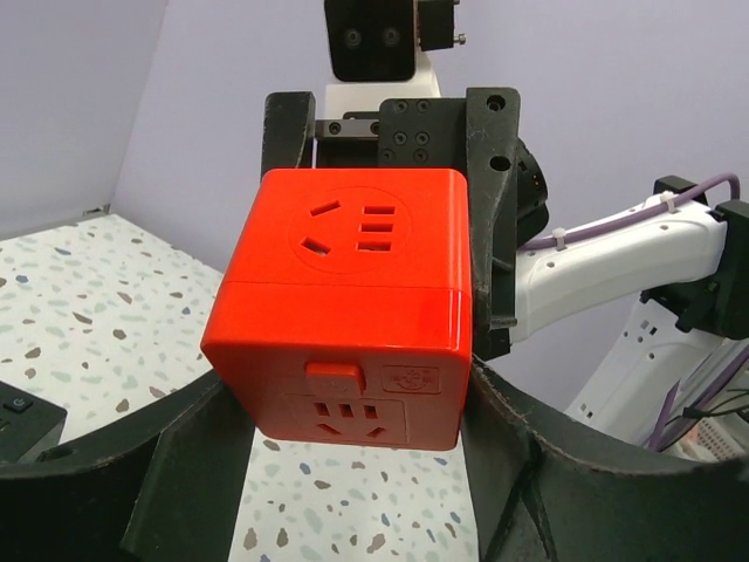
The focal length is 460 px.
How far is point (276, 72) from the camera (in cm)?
70.9
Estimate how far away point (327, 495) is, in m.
0.491
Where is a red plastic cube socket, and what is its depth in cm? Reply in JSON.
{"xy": [339, 334], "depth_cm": 9.4}
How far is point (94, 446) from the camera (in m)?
0.075
